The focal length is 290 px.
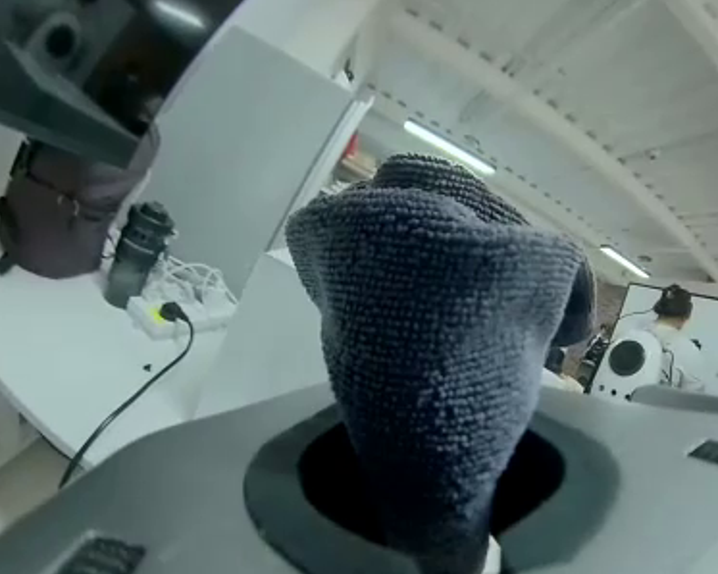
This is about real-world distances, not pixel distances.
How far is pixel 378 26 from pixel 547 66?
127.7 cm

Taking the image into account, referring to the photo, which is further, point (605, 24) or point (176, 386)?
point (605, 24)

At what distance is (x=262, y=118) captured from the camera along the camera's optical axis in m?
0.806

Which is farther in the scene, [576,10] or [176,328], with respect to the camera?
[576,10]

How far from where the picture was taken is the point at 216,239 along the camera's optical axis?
88.4 cm

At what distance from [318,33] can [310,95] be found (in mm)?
893

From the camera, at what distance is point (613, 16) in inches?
27.46

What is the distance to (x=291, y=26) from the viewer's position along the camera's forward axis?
1096mm

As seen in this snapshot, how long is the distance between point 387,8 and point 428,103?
1655 mm

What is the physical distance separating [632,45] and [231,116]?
2.297m

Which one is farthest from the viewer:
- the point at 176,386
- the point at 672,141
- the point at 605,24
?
the point at 672,141

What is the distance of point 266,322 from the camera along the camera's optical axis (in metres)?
0.340

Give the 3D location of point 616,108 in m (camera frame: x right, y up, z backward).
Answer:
(2.050, 1.361, -1.449)

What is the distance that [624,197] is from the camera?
2.471 meters

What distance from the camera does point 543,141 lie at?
2.446 meters

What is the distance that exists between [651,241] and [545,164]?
2.303 meters

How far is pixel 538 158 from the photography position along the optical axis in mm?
2842

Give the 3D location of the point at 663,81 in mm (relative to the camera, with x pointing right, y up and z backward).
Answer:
(2024, 1297, -950)

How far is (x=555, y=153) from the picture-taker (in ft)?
8.289

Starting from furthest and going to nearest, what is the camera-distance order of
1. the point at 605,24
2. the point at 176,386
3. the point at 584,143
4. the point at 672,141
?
the point at 584,143
the point at 672,141
the point at 605,24
the point at 176,386

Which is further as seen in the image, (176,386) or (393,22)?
(393,22)

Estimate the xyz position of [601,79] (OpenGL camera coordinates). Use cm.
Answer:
(176.4, 147.7, -130.0)

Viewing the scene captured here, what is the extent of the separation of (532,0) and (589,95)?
3.173 ft
